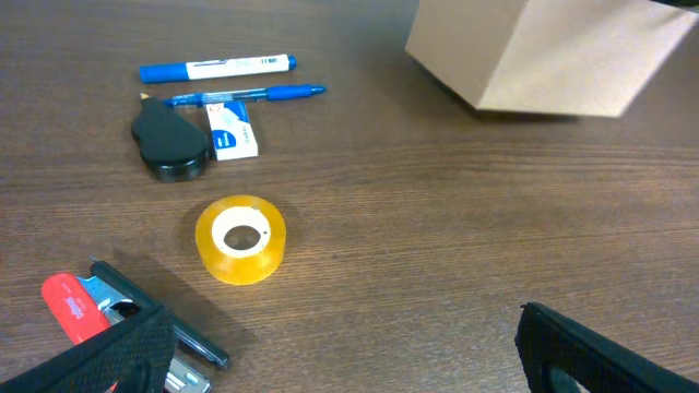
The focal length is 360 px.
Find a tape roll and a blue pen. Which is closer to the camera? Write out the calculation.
Tape roll: at (241, 266), depth ≈ 20.7 cm
Blue pen: at (280, 93), depth ≈ 31.9 cm
Compare the depths: 20.7 < 31.9
Closer: tape roll
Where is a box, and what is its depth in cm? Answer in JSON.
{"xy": [542, 56], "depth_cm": 27.5}
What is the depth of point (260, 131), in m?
0.300
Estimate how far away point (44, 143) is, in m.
0.257
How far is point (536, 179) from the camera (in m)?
0.321
